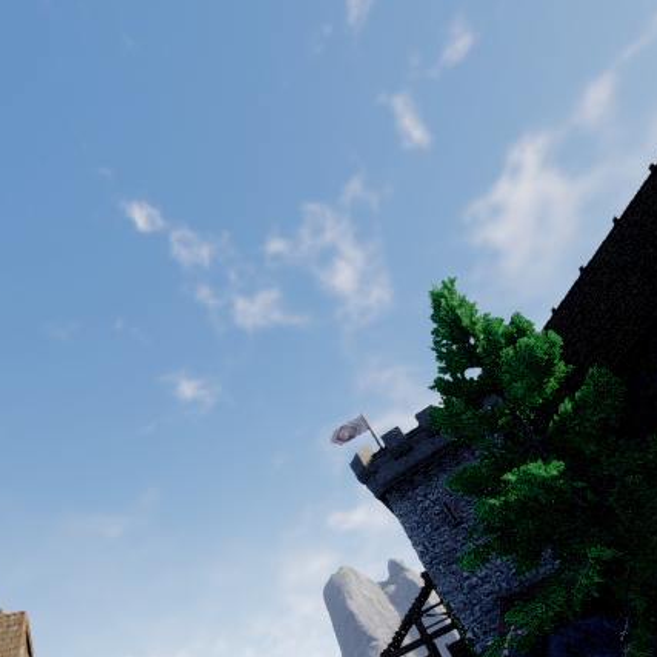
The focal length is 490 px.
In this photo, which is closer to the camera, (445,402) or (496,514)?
(496,514)

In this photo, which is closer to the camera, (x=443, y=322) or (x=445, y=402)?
(x=445, y=402)

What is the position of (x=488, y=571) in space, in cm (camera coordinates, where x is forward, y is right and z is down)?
(2510, 841, 1300)

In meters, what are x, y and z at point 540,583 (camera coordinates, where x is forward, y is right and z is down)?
(23.75, 10.52, 12.86)

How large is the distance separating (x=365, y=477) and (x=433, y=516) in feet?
16.0

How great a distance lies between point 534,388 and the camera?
9355 millimetres

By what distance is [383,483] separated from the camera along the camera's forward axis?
3001 centimetres

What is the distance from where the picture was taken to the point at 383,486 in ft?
98.4

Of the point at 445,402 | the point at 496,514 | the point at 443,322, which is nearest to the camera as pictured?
the point at 496,514

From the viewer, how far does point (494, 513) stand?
7.53 metres

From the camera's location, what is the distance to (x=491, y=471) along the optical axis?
9010 mm

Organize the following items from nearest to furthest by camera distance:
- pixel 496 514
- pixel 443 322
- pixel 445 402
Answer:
pixel 496 514
pixel 445 402
pixel 443 322

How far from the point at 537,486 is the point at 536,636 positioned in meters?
3.30

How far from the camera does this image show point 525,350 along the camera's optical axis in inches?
351

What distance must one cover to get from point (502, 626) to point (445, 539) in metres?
5.27

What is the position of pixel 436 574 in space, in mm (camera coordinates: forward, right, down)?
(25965, 5907, 13713)

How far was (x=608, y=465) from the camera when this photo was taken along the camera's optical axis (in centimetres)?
847

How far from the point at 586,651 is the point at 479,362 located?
5.47 m

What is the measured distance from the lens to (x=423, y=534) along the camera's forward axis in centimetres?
2759

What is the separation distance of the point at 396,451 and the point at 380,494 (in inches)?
113

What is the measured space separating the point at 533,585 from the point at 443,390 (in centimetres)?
1907

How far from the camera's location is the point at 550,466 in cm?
780
